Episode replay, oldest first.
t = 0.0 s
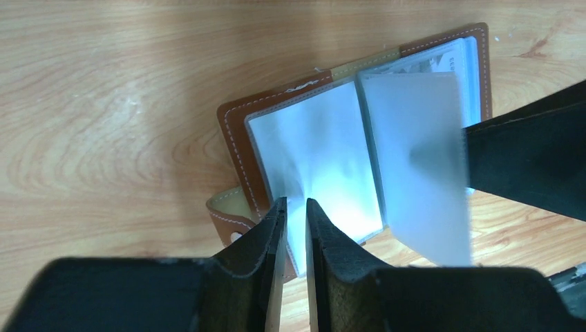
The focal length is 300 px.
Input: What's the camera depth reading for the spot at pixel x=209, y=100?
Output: 134 mm
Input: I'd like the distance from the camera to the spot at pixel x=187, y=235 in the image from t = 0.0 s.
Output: 148 mm
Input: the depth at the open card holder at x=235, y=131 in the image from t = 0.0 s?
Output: 135 mm
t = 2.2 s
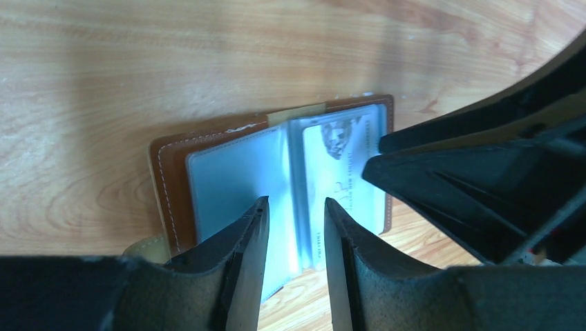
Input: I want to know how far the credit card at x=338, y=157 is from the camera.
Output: 175 mm
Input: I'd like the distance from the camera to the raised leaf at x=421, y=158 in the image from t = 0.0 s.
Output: 130 mm
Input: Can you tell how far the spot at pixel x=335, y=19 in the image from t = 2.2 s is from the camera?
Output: 166 mm
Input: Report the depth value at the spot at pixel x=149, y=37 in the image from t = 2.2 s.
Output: 116 mm
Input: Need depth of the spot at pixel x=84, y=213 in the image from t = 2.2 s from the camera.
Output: 118 mm
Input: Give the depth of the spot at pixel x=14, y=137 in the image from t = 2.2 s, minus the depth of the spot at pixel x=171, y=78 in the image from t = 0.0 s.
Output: -25 mm
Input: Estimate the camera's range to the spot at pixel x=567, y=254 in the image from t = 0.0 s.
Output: 279 mm
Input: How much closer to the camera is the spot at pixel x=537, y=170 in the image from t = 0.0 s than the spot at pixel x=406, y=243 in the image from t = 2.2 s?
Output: 164 mm
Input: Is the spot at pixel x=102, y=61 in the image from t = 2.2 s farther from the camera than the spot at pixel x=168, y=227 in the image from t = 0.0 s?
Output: no
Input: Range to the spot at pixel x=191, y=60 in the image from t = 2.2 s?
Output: 127 mm
